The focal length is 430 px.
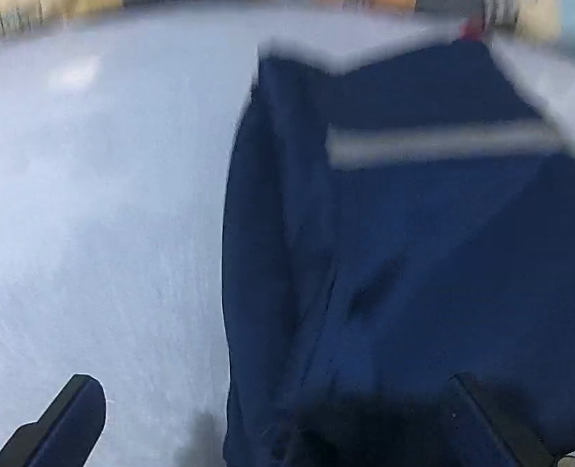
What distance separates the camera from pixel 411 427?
0.510 feet

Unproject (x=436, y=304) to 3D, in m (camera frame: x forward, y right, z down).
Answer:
(0.190, 0.070, 0.033)

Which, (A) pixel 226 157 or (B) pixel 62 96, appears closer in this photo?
(A) pixel 226 157

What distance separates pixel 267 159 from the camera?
231 millimetres

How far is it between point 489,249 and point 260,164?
5.09 inches

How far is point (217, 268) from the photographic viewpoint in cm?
24.0

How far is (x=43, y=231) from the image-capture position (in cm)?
25.8

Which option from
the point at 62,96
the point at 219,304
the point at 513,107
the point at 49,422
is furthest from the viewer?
the point at 62,96

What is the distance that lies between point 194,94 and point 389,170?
237mm

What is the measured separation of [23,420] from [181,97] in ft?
1.025

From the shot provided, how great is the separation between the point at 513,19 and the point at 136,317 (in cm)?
70.1

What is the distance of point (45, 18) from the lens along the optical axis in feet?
1.853

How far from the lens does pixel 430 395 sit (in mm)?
163

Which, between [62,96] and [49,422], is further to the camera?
[62,96]

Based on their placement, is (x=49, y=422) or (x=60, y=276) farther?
(x=60, y=276)

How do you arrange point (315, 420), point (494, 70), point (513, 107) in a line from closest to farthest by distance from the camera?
point (315, 420) → point (513, 107) → point (494, 70)

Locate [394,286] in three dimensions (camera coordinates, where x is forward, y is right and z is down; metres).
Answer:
(0.193, 0.049, 0.024)

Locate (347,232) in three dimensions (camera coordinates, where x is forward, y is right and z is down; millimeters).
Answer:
(203, 29, 0)

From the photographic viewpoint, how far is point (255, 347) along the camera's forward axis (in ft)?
0.557

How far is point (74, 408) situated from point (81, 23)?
27.24 inches

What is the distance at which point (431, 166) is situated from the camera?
23.5cm

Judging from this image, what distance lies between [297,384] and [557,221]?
0.574 ft

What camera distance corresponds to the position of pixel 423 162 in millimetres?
236
